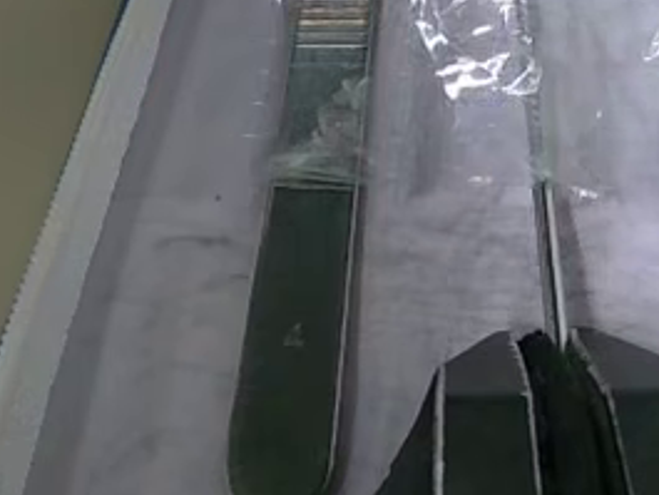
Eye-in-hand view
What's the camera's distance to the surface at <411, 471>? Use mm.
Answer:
approximately 76 millimetres
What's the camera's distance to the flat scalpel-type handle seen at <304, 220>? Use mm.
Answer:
approximately 115 millimetres
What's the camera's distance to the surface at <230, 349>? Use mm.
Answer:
approximately 108 millimetres
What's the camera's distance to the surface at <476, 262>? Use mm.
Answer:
approximately 109 millimetres
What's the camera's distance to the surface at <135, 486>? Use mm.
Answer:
approximately 101 millimetres
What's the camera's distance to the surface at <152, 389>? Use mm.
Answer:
approximately 107 millimetres
